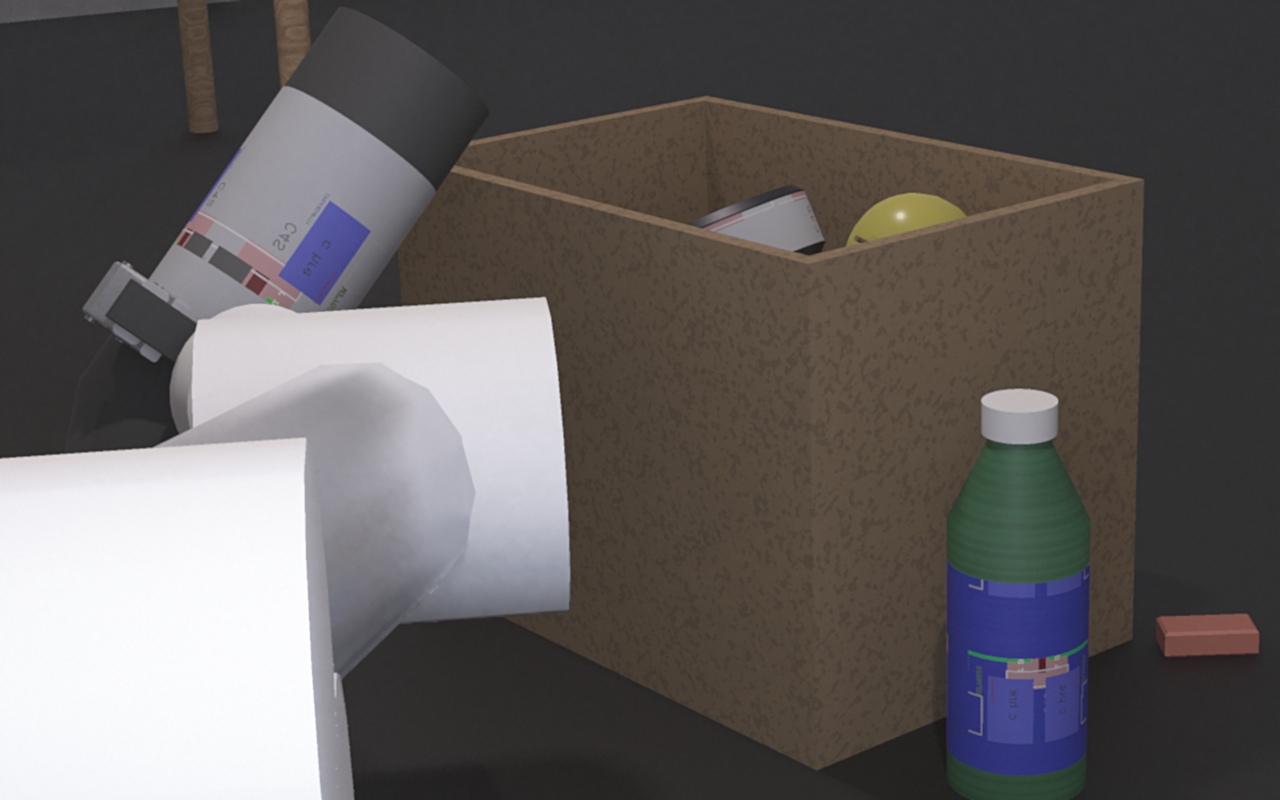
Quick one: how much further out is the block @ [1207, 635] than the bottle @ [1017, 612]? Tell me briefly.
The block @ [1207, 635] is farther from the camera than the bottle @ [1017, 612] by 15.6 centimetres.
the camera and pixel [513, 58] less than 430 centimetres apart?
Yes.
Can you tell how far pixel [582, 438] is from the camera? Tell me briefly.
Pixel [582, 438] appears at a camera distance of 110.7 centimetres.
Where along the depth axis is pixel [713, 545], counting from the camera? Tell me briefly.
Pixel [713, 545] sits 104.7 centimetres from the camera.
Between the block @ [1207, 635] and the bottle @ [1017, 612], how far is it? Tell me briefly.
Straight-line distance, the bottle @ [1017, 612] to the block @ [1207, 635]: 19.3 centimetres.
